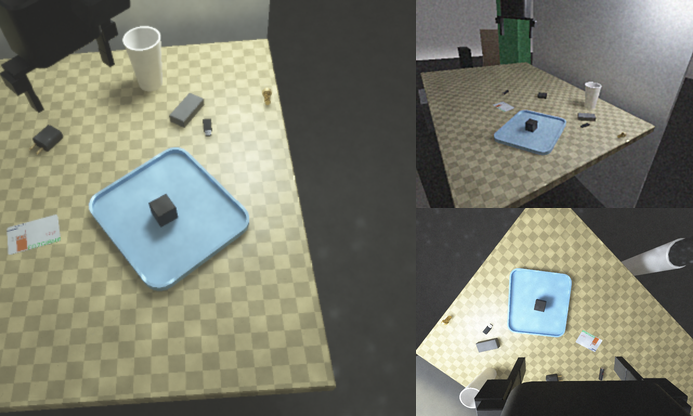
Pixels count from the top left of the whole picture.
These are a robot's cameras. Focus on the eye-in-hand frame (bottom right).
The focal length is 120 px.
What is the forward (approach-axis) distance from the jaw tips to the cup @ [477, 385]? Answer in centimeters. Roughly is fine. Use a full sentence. The cup @ [477, 385] lies ahead of the gripper tips, along the gripper axis, by 21 cm.
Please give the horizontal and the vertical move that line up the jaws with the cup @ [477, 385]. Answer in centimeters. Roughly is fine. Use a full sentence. The end effector points straight at the cup @ [477, 385] after shifting 25 cm left and 22 cm down.
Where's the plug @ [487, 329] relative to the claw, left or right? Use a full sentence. With respect to the fingers, the plug @ [487, 329] is located on the left.
